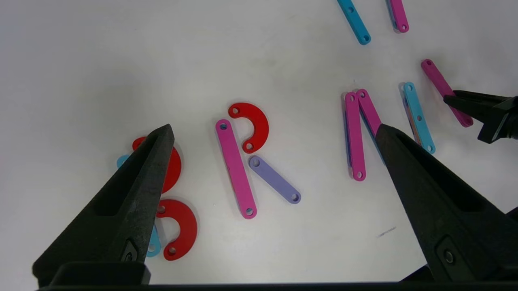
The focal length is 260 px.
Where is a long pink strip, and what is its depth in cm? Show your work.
Pixel: (355, 144)
Edge pixels: (350, 92), (359, 180)
Size in pixels = sqrt((359 - 350)**2 + (180 - 92)**2) = 88 px
True size ~ 13.0 cm
Distance = focal length * true size / size in pixels = 260 * 13.0 / 88 = 38.4 cm
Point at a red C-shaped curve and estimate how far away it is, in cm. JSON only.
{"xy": [245, 110], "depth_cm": 34.9}
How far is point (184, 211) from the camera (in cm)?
31.4
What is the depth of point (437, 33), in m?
0.45
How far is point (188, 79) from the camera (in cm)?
34.0
